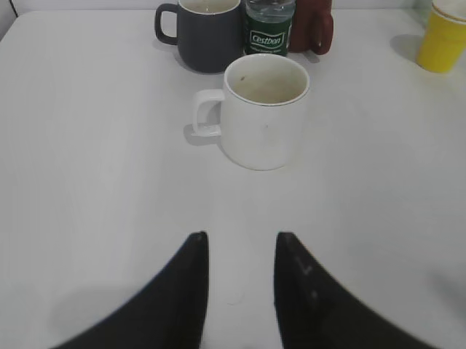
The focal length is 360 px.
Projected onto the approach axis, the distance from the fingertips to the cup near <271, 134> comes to 222 mm.
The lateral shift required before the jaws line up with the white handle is 31 mm to the left.
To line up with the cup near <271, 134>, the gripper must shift right.
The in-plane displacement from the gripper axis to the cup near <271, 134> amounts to 32 mm to the right and 24 mm down.
